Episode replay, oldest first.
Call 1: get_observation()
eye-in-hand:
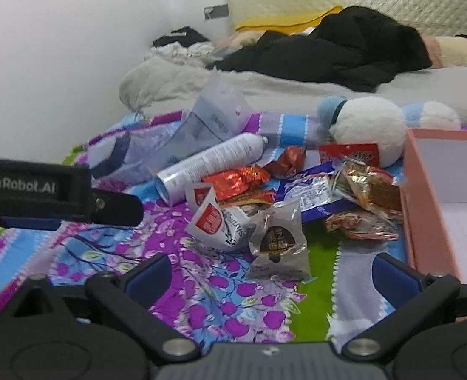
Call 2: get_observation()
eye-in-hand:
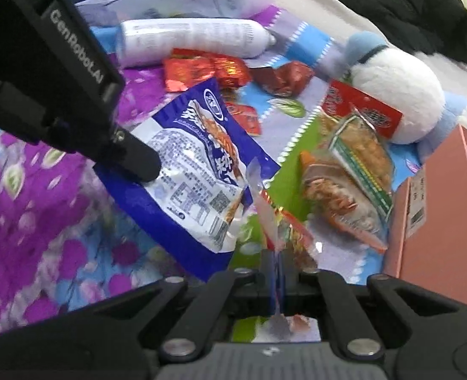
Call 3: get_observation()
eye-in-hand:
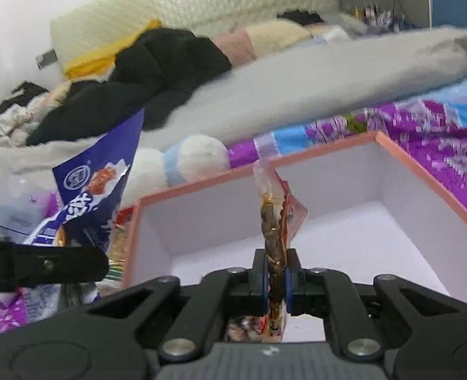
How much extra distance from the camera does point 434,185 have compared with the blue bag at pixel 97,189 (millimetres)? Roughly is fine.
approximately 86 millimeters
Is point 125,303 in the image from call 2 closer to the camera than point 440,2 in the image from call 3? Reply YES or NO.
YES
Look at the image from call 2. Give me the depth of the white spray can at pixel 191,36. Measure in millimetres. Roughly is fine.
approximately 356 millimeters
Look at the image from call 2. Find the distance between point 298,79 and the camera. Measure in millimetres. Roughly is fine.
approximately 375 millimeters
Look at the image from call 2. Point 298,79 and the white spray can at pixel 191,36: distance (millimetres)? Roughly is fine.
approximately 145 millimeters
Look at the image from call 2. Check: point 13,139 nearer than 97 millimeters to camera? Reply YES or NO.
NO
